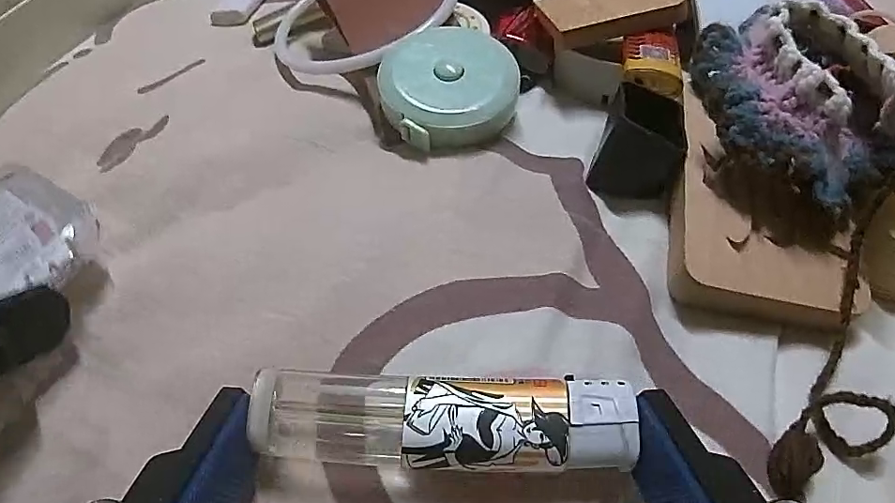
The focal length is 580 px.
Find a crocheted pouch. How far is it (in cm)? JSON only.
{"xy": [807, 107], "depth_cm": 13.6}
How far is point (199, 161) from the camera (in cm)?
19.4
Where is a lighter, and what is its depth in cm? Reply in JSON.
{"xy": [488, 426], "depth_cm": 10.8}
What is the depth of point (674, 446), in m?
0.094
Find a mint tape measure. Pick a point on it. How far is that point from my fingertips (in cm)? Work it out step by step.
Where the fingertips would meet: at (448, 407), depth: about 12.9 cm
Mint tape measure: at (446, 98), depth: about 18.9 cm
Ahead = object depth - fingertip depth = 18.9 - 12.9 = 6.0 cm
Right of the fingertips: about 0.0 cm
Down from the fingertips: about -8.6 cm
Distance = sqrt(ahead^2 + right^2 + down^2) = sqrt(6.0^2 + 0.0^2 + (-8.6)^2) = 10.5 cm
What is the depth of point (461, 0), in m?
0.246
